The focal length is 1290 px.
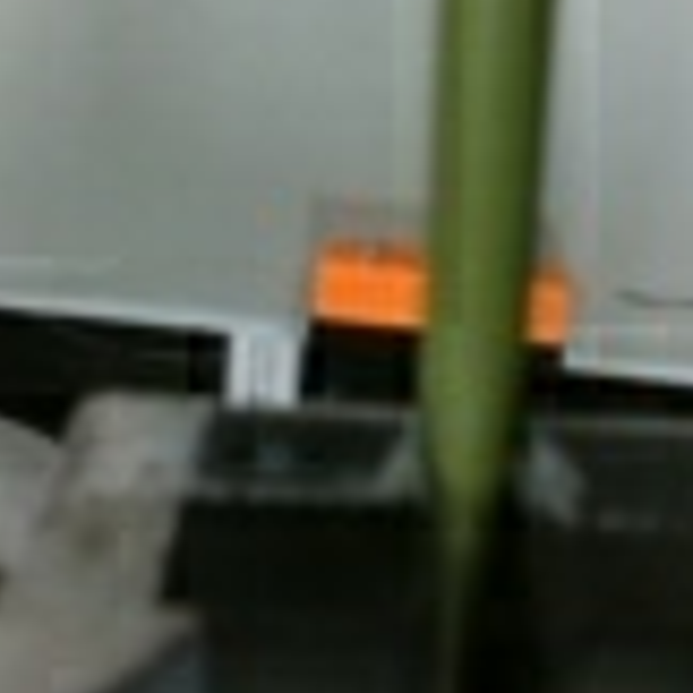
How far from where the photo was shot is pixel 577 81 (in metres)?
0.284

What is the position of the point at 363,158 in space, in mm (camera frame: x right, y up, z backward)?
(4, 43, -293)

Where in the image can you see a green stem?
(491, 209)

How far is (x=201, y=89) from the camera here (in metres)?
0.290

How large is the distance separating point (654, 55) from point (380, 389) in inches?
4.03

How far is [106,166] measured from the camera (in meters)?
0.300

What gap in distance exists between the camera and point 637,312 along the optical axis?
0.988ft

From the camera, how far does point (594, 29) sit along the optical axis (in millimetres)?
281

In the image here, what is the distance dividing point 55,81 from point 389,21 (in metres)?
0.076

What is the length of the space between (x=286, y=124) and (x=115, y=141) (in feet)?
0.130

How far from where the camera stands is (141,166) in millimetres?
299

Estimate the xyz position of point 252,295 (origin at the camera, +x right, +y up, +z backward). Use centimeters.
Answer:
(-2.2, 1.2, -30.8)

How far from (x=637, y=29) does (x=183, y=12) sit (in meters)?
0.099

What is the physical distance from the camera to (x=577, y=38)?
282 millimetres

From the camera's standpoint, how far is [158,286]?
310mm
